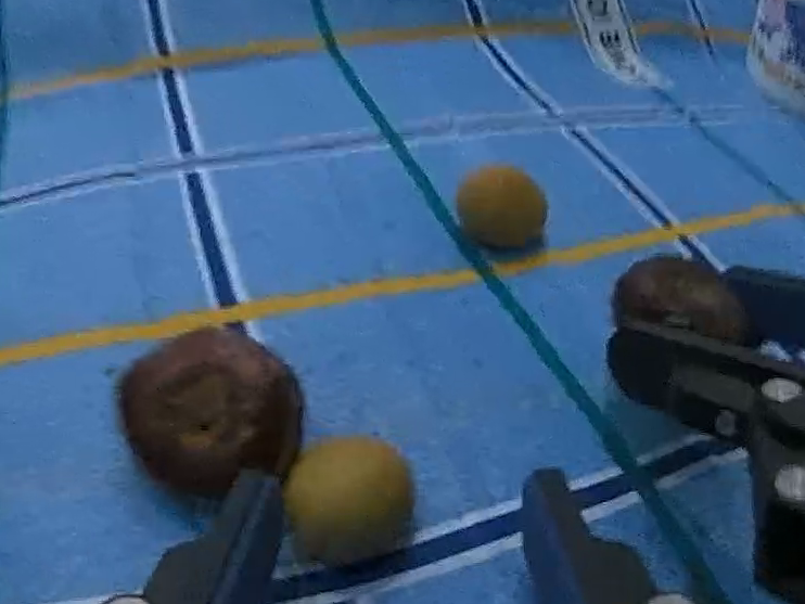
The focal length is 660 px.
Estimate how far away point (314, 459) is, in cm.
12.9
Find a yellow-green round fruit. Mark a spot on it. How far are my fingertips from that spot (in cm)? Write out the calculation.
Where the fingertips would meet: at (400, 492), depth ≈ 13.1 cm
Yellow-green round fruit: at (352, 498), depth ≈ 12.4 cm
Forward = object depth − fingertip depth = 12.4 − 13.1 = -0.7 cm
Right of the fingertips ≈ -0.9 cm
Down from the fingertips ≈ 0.0 cm
Total distance = √(forward² + right² + down²) = √((-0.7)² + (-0.9)² + 0.0²) = 1.1 cm
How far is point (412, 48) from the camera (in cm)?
29.7
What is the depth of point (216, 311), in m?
0.178
